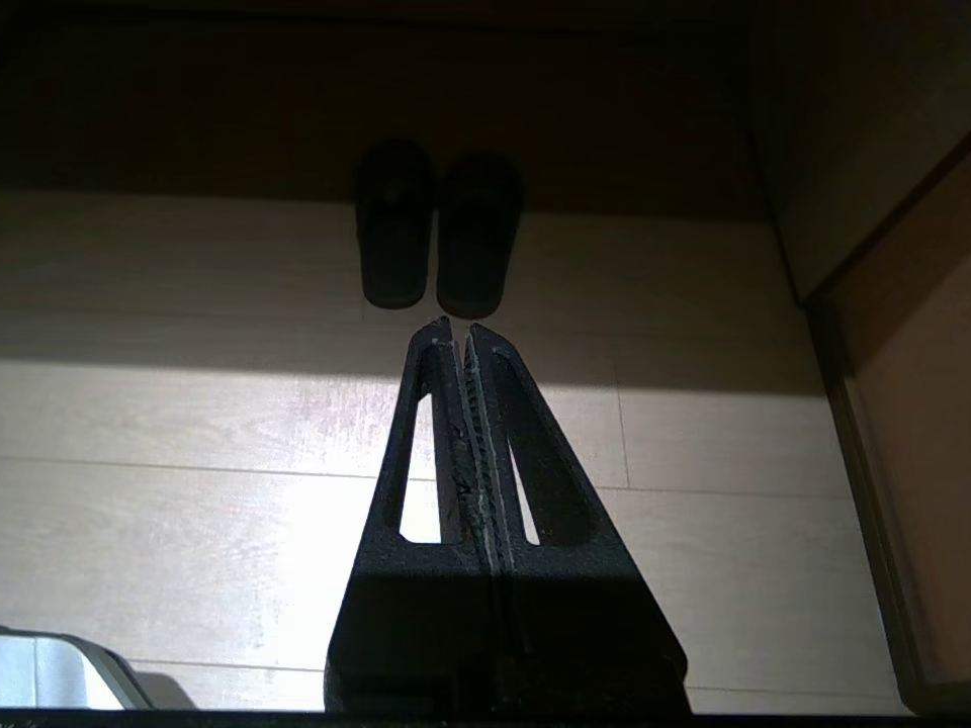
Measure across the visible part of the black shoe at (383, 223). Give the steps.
Real size: about 9.6 cm
Edges: (357, 223), (430, 223)
Size in the image = 430 - 357 = 73 px
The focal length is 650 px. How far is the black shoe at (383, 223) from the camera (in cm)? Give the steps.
Depth = focal length * real size / size in the image = 650 * 9.6 / 73 = 85.5 cm
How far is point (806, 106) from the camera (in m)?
0.818
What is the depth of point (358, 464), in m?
0.724
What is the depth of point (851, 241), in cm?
72.4
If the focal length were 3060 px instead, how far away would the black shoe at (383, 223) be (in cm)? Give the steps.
Depth = focal length * real size / size in the image = 3060 * 9.6 / 73 = 402.4 cm
